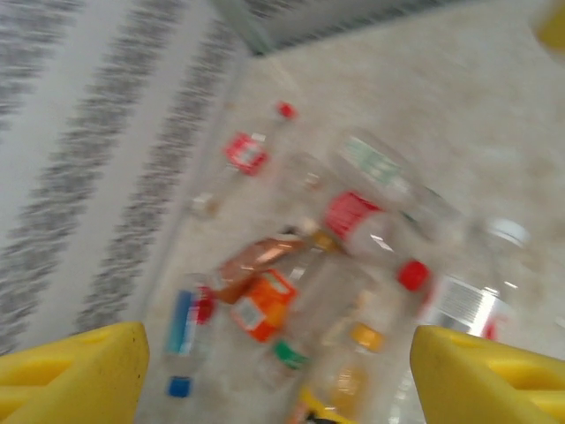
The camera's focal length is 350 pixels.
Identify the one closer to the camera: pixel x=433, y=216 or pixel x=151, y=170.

Pixel x=433, y=216.

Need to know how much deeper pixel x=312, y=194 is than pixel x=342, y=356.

166 mm.

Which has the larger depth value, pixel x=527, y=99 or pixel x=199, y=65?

Pixel x=199, y=65.

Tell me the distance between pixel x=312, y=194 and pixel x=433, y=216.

188 mm.

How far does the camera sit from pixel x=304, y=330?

385 mm.

